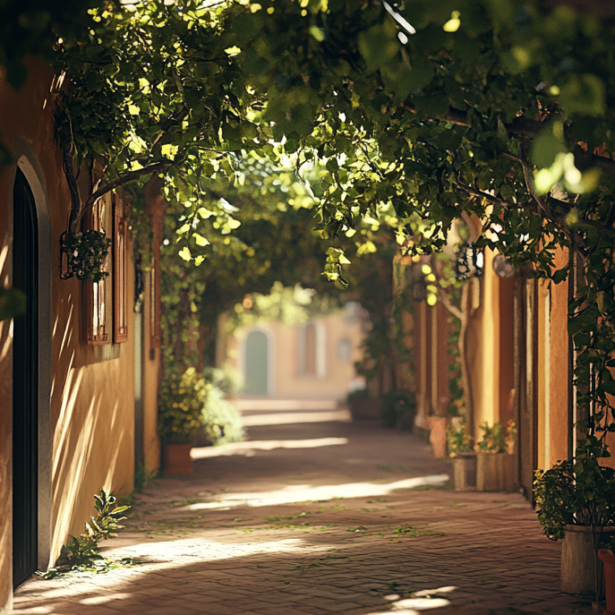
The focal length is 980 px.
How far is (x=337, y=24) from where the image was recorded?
4695mm

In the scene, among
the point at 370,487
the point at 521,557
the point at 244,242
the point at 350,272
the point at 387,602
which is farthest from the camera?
the point at 350,272

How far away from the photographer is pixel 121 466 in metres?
9.47

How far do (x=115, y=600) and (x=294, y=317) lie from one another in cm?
3125

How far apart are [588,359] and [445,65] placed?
182 cm

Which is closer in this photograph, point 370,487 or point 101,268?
point 101,268

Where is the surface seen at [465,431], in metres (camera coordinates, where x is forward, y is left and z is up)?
(12.00, -1.96, -1.54)

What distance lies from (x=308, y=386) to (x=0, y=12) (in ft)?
124

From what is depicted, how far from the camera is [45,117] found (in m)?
6.20

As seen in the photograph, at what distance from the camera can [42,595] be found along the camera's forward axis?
5.61 metres

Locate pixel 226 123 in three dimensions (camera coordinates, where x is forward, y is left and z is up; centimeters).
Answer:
(629, 51, 116)

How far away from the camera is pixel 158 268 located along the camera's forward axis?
12.7m

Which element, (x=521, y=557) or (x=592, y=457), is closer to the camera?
(x=592, y=457)

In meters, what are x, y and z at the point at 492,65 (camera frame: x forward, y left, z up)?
(4.66, -0.88, 1.14)

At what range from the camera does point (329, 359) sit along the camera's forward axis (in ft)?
135

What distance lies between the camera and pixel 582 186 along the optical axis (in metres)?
3.61

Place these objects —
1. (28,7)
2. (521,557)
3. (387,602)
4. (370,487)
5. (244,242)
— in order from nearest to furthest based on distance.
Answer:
(28,7)
(387,602)
(521,557)
(370,487)
(244,242)

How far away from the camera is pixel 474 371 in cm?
1228

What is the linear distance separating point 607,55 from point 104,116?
11.9 feet

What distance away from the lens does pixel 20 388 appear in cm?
606

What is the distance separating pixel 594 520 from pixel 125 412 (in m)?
5.62

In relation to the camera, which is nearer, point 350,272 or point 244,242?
point 244,242

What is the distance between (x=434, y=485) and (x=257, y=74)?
7071mm
